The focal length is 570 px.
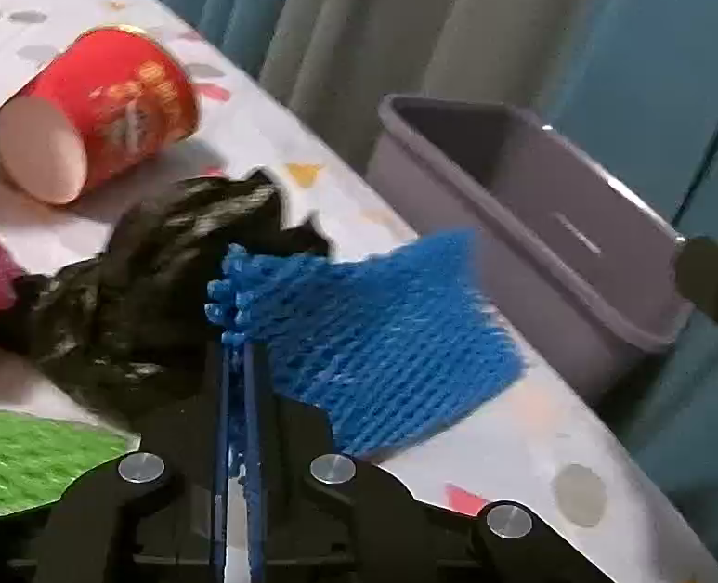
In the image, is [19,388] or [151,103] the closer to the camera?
[19,388]

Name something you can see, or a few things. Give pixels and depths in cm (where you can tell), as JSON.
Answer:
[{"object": "blue foam net", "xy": [385, 345]}, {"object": "purple bin", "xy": [533, 225]}, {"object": "black bag", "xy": [152, 280], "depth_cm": 12.8}]

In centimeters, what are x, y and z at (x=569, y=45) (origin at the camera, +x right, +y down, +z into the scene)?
(20.4, -21.4, 46.0)

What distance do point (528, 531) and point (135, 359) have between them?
0.360ft

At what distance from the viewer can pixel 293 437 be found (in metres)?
0.09

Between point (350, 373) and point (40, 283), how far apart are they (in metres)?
0.10

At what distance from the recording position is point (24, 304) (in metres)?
0.15

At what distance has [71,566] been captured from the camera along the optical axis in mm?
57

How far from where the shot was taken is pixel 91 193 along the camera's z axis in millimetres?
234

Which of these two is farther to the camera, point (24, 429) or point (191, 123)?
point (191, 123)

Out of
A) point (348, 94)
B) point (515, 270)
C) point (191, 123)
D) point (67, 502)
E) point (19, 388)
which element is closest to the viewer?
point (67, 502)

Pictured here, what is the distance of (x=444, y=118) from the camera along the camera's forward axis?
414mm

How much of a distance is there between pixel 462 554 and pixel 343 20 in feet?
1.69

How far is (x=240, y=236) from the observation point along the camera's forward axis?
0.13 metres

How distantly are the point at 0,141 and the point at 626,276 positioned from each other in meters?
0.47

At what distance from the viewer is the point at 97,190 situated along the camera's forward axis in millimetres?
237

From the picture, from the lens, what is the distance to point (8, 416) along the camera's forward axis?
12.1cm

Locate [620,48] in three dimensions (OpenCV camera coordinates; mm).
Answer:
(238, -196, 422)
